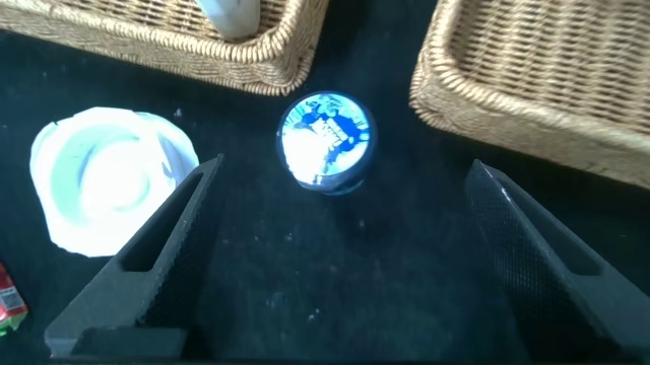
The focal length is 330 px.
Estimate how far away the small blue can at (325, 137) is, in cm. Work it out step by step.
Physical span ≈ 4.6 cm
Opposite edges: (309, 189), (340, 94)
Apparent span = sqrt((340 - 309)^2 + (189 - 94)^2) = 100 px
Depth = focal length * physical span / apparent span = 330 * 4.6 / 100 = 15.2 cm
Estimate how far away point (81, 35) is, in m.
0.215
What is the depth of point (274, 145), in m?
0.235
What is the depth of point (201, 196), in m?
0.103
